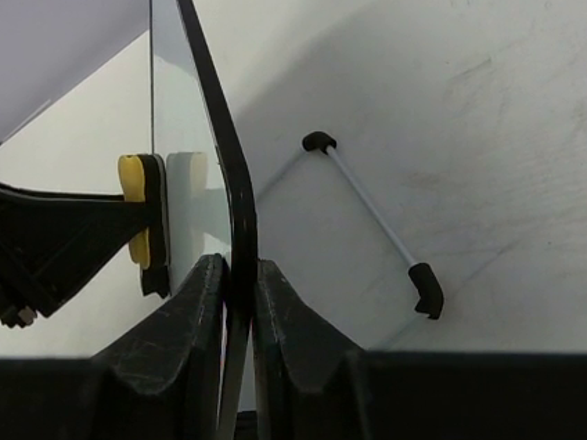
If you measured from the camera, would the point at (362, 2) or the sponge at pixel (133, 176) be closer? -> The sponge at pixel (133, 176).
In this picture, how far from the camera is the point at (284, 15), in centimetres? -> About 45.2 centimetres.
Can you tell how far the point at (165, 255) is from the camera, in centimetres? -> About 33.2 centimetres.
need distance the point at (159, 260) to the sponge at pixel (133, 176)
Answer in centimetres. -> About 5.5 centimetres.
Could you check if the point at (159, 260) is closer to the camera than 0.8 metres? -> Yes.
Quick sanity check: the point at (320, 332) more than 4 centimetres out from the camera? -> Yes.
